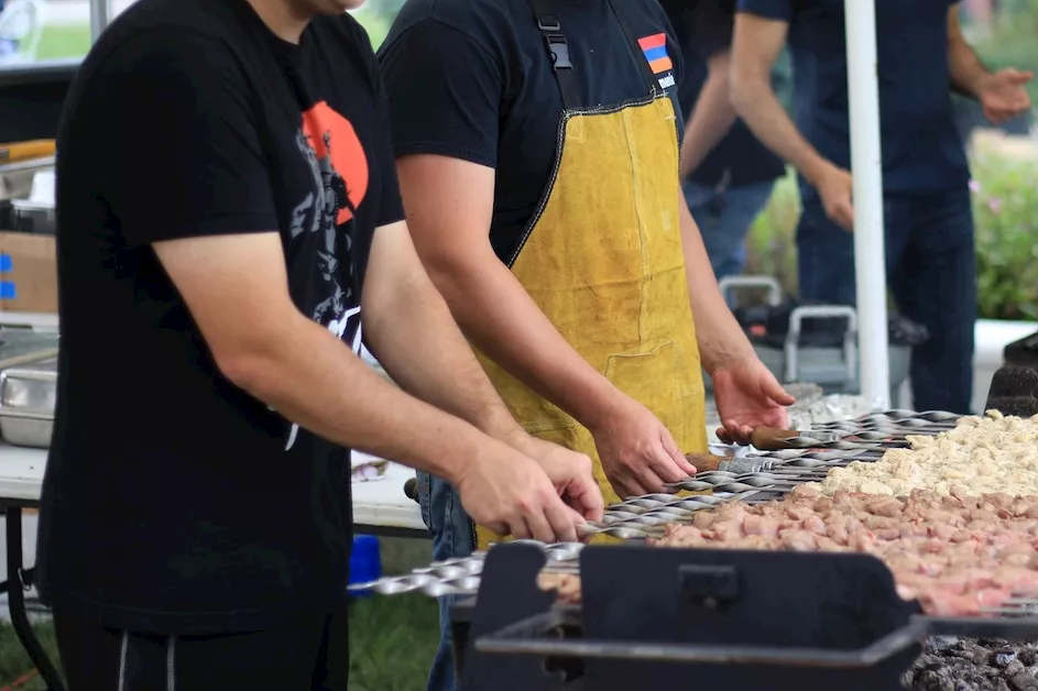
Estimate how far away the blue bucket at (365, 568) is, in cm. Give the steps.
Opposite edges: (367, 534), (364, 595)
Physical span ≈ 17.2 cm
Span in the image = √((367 − 364)² + (595 − 534)²) = 61 px
Focal length ≈ 1810 px
Depth = focal length × physical span / span in the image = 1810 × 17.2 / 61 = 510.4 cm
